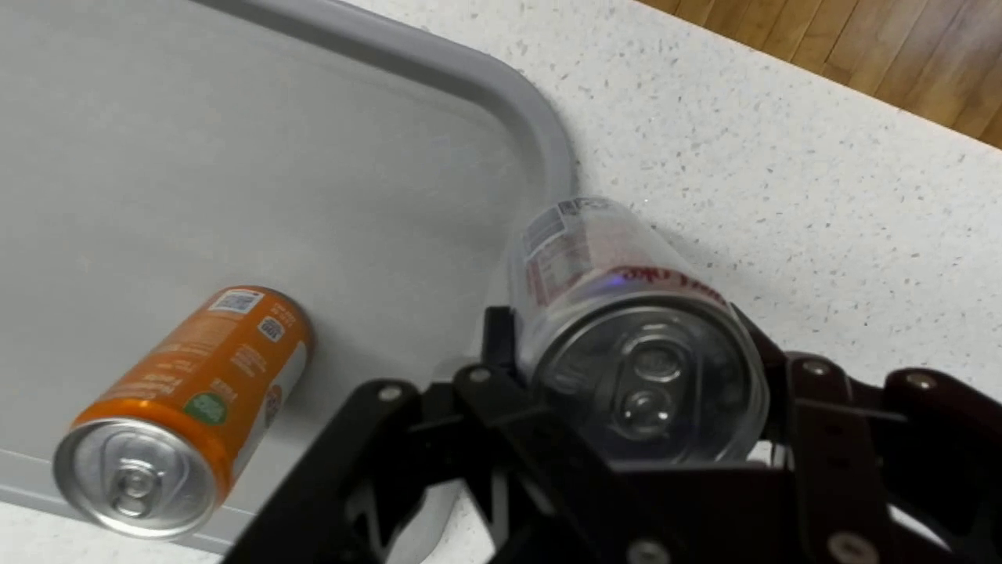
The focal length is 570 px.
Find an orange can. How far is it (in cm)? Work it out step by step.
Pixel: (154, 451)
Endpoints: (139, 363), (246, 462)
Size in pixels = sqrt((246 - 139)^2 + (462 - 363)^2) = 146 px
Physical size: about 5.3 cm
Depth = focal length * physical size / size in pixels = 570 * 5.3 / 146 = 20.7 cm
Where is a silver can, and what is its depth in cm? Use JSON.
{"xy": [638, 357], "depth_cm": 13.2}
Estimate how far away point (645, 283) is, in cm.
13.0
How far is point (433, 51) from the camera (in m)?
0.226
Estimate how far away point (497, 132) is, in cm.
25.1
